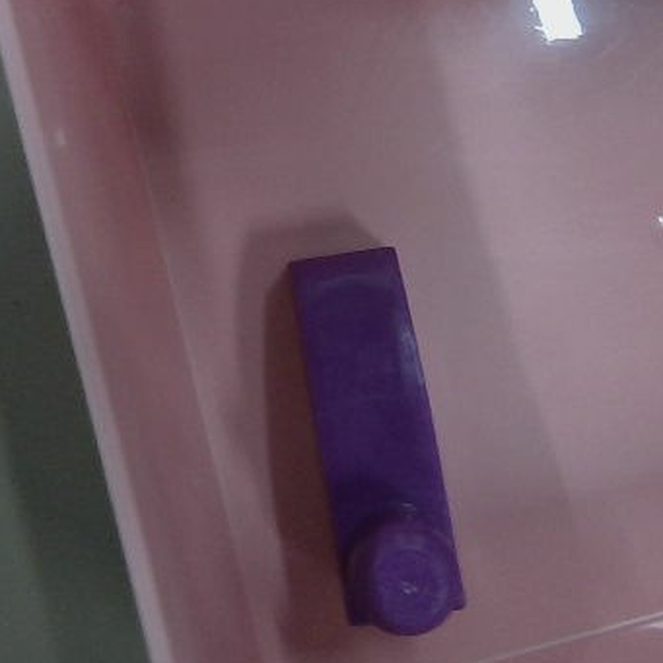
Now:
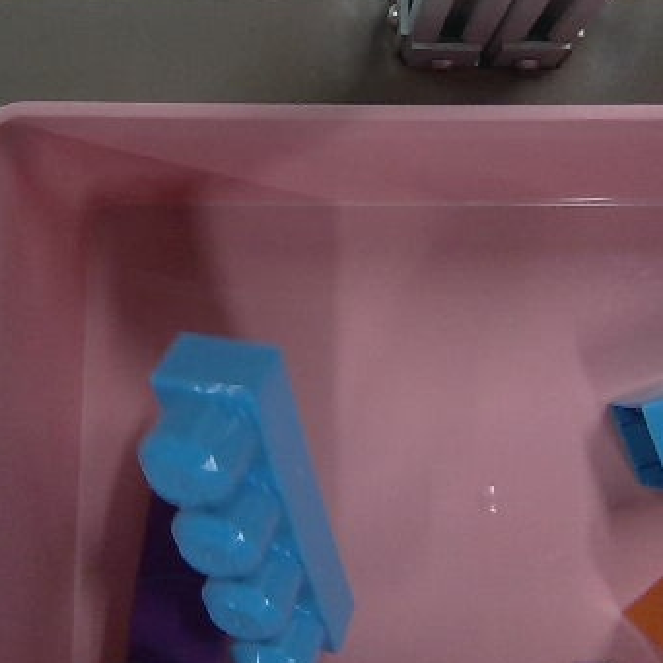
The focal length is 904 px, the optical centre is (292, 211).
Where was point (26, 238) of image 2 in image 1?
[56, 11]
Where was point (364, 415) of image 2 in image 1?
[497, 171]
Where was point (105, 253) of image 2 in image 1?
[139, 56]
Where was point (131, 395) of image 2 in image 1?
[215, 216]
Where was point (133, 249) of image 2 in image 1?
[171, 43]
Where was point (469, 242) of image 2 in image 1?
out of view
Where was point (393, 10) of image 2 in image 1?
out of view
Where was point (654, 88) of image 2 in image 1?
out of view
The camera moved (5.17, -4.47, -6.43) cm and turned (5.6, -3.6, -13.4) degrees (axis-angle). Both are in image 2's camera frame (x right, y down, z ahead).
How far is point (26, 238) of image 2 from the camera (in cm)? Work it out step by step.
In image 1: (56, 11)
Lens distortion: small
Corrected for the turn = (56, 11) rotated by (-5.6, 3.6, 13.4) degrees = (160, 62)
Disparity in y = 62 - 238 = -176 px
Pixels from centre = 62 - 211 = -149 px
Depth = (focal length * move down - pixels from centre * move ahead) / disparity = (904 * (-4.47) - (-149) * (-6.43)) / (-176) = (-4040.88 - 958.07) / (-176) = -4998.95 / (-176) = 28.4 cm
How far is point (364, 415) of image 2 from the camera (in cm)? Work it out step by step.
In image 1: (497, 171)
Lens distortion: small
Corrected for the turn = (497, 171) rotated by (-5.6, 3.6, 13.4) degrees = (551, 315)
Disparity in x = 551 - 364 = 187 px
Pixels from centre = 551 - 292 = 259 px
Depth = (focal length * move right - pixels from centre * move ahead) / disparity = (904 * 5.17 - 259 * (-6.43)) / 187 = (4673.68 - (-1665.37)) / 187 = 6339.05 / 187 = 33.9 cm
